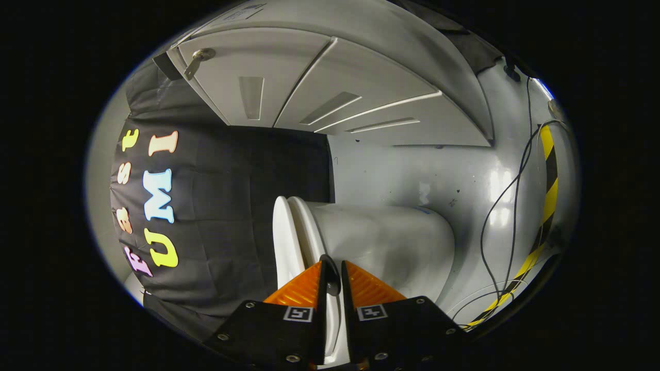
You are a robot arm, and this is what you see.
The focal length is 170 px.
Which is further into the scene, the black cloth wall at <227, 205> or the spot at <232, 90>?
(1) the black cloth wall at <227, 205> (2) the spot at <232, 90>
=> (1)
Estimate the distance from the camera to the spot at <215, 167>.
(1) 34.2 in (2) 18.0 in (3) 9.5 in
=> (1)
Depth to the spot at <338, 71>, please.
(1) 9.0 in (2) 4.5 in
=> (2)
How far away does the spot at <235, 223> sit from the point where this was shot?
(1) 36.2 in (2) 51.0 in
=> (1)
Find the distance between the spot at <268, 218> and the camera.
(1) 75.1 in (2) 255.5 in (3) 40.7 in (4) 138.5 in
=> (3)
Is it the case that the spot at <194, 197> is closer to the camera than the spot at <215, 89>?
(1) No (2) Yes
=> (1)
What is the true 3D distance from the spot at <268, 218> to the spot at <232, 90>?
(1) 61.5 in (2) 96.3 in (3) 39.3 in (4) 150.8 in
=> (3)
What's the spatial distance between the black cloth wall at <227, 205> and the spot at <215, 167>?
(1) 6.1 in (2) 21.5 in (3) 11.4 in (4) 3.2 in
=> (3)
